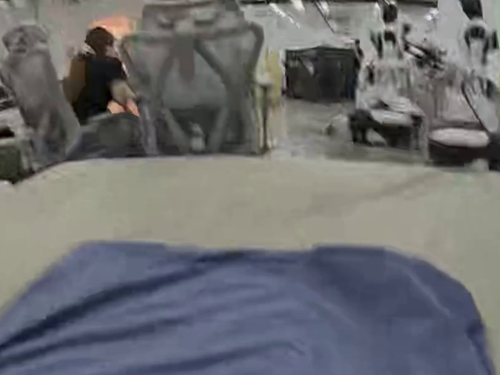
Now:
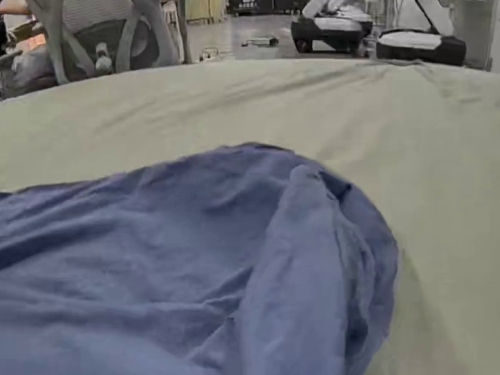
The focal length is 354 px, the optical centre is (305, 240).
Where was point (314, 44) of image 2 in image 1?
[369, 135]
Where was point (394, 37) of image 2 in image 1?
[446, 134]
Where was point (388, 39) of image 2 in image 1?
[441, 136]
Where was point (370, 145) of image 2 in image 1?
[453, 252]
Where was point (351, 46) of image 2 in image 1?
[403, 139]
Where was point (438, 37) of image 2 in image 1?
[486, 134]
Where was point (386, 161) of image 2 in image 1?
[466, 266]
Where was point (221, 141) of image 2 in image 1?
[340, 240]
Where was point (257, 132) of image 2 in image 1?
[366, 235]
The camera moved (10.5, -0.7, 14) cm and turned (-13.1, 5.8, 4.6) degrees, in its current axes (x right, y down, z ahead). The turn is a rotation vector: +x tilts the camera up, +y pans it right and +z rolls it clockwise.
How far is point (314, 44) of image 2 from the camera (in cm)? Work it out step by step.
Match in image 1: (369, 135)
Lens distortion: too large to triangulate
Estimated depth ≈ 318.7 cm
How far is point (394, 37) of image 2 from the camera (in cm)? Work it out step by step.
Match in image 1: (446, 134)
Lens distortion: too large to triangulate
Estimated depth ≈ 242.4 cm
